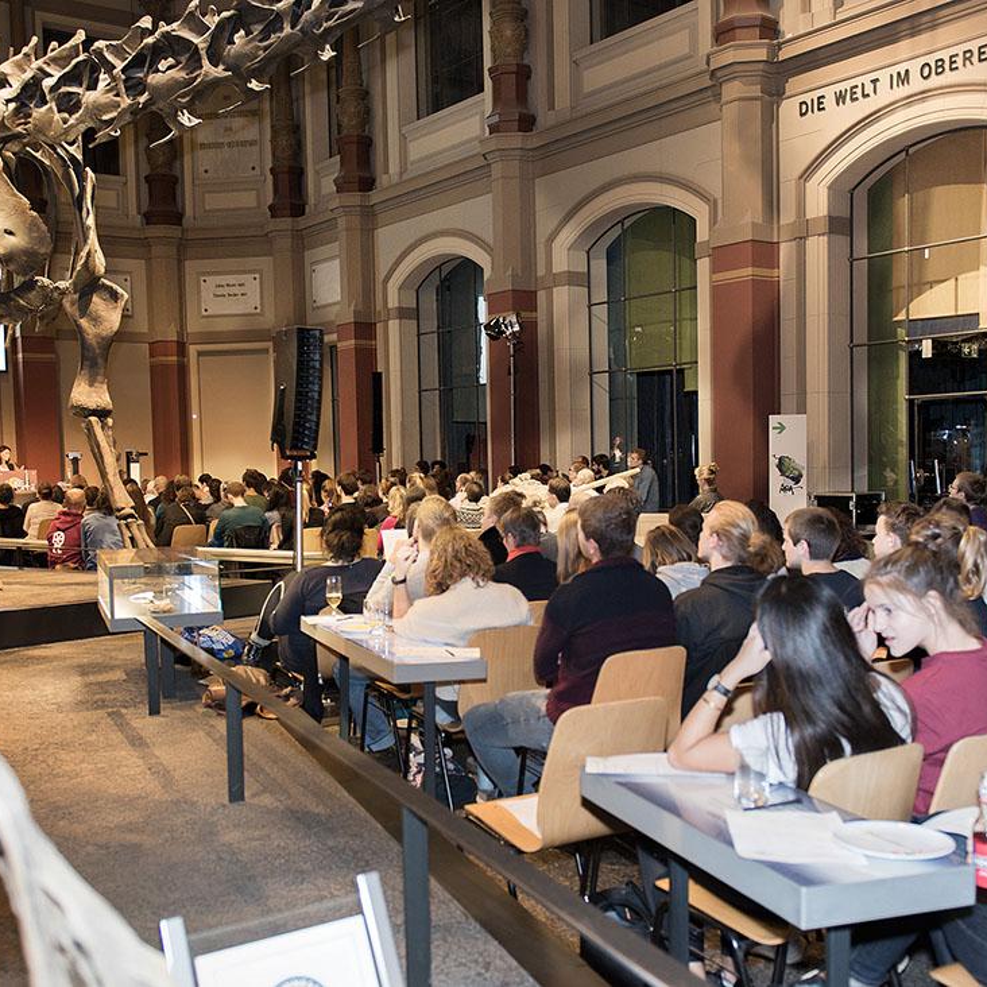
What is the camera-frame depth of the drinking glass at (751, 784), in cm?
284.6
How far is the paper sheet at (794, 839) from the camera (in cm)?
252.7
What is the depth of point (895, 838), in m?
2.461
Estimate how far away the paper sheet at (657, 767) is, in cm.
322.9
